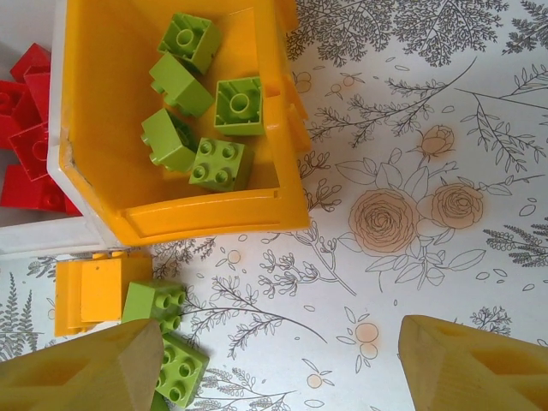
Hit the green lego at (180, 368) sideways toward the farthest side edge of the frame. Which way is that, right or left?
right
If we cropped this photo down to only its left half, would the green lego at (180, 368) still be in it?
yes
